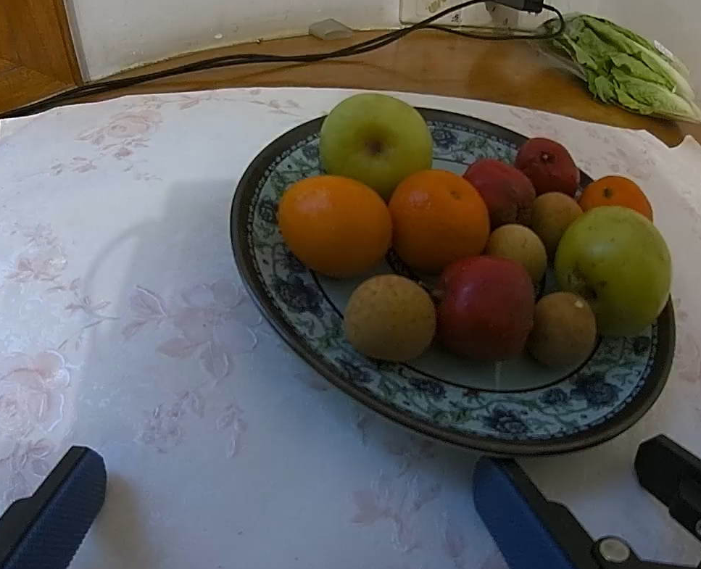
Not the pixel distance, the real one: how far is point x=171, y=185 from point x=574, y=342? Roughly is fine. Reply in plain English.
About 18 cm, straight-line.

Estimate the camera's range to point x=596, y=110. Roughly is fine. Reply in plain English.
I'd say 35 cm.

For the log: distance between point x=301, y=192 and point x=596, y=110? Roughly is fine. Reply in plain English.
The distance is about 36 cm.

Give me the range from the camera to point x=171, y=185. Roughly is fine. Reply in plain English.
Estimated at 19 cm.

